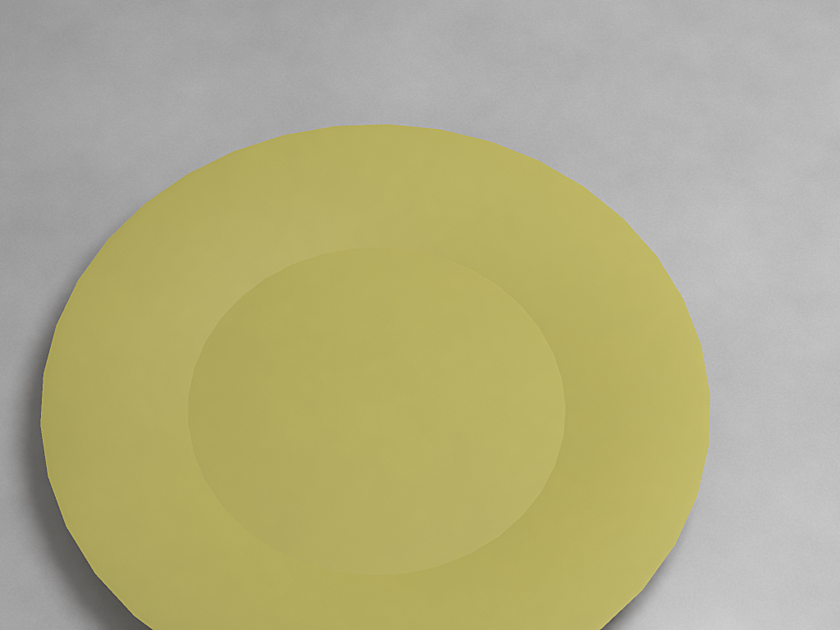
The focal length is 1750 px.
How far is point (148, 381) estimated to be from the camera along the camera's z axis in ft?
2.108

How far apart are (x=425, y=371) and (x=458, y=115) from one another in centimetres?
12.7

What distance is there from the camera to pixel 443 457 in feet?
2.078

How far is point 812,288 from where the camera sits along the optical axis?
0.682 metres

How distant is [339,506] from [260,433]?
41 millimetres

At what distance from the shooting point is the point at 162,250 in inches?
26.33

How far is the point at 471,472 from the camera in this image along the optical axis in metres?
0.630

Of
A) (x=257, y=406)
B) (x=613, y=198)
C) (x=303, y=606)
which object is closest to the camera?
(x=303, y=606)

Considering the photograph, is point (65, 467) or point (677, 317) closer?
point (65, 467)

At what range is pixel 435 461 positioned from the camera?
63.3cm

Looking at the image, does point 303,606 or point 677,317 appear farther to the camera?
point 677,317

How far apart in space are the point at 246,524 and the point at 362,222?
0.443ft

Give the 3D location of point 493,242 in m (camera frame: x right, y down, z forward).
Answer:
(0.029, -0.028, 0.680)

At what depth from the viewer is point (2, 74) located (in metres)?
0.732

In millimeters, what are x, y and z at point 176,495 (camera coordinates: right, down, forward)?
(-86, 64, 618)

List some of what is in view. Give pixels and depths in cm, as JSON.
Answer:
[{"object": "plate", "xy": [375, 394], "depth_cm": 64.7}]

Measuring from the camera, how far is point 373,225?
685mm

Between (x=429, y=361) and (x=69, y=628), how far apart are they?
0.163m
